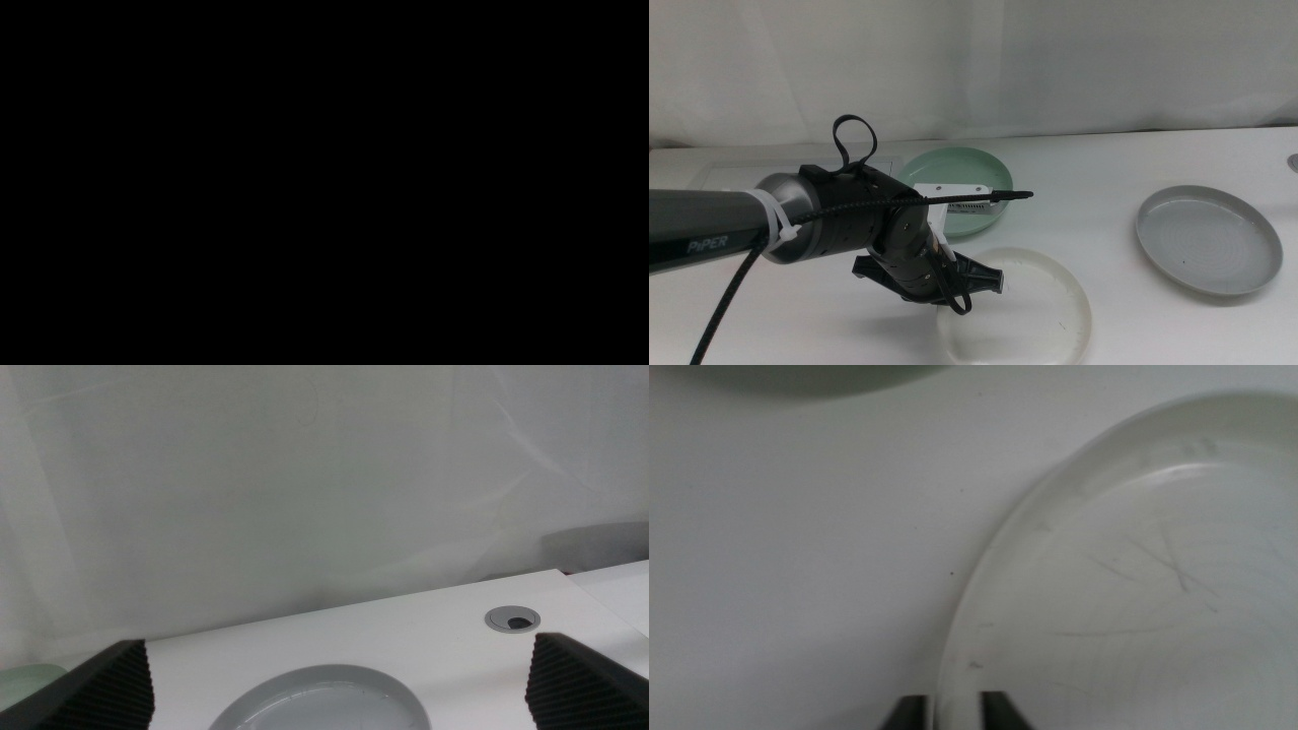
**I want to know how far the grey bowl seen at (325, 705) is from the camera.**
418 mm.

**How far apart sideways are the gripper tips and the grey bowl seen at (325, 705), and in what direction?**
Left by 7 mm.

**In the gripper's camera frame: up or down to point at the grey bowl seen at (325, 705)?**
Down.

